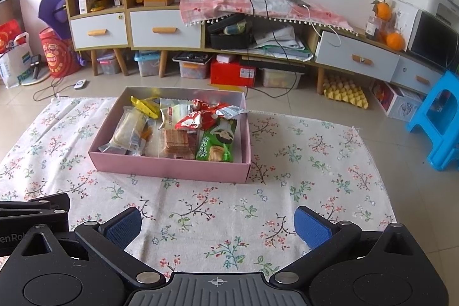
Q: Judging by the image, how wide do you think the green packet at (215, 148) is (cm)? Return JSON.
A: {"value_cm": 4.8}
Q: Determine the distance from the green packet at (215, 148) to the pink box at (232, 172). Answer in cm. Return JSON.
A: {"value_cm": 4.5}
